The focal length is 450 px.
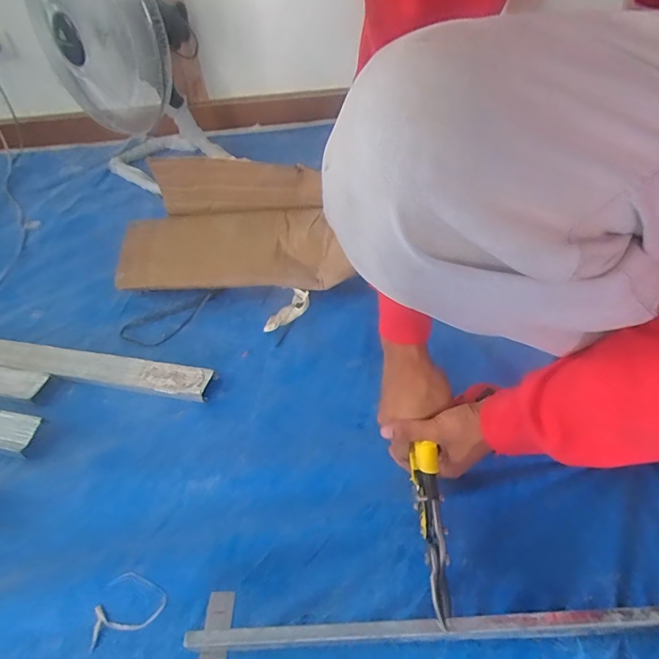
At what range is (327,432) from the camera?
587mm

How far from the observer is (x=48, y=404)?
0.675 meters

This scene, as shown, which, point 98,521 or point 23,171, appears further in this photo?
point 23,171

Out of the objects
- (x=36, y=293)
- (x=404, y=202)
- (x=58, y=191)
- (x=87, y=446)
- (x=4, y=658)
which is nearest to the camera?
(x=404, y=202)

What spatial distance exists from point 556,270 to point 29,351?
836 millimetres

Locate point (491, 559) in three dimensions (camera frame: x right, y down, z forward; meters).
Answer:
(0.166, 0.236, 0.458)

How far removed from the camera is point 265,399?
0.645 meters

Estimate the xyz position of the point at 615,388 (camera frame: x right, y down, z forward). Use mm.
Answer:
(208, 43, 324)

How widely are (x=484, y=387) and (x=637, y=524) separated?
20.7cm

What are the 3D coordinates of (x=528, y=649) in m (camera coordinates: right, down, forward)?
(0.179, 0.287, 0.401)

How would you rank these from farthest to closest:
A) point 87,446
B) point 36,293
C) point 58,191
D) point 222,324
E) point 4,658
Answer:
1. point 58,191
2. point 36,293
3. point 222,324
4. point 87,446
5. point 4,658

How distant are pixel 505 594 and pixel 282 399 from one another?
355 mm

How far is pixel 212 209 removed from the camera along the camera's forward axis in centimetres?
92.6

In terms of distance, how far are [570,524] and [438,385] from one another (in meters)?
0.204

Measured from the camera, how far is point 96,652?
435 mm

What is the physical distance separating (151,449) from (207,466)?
0.299 ft

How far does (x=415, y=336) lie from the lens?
0.460 metres

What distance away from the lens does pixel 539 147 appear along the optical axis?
0.187 meters

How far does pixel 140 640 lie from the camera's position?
1.439ft

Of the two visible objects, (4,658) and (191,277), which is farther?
(191,277)

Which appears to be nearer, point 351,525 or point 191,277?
point 351,525

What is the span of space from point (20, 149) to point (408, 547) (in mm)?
1690

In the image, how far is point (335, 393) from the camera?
643 mm
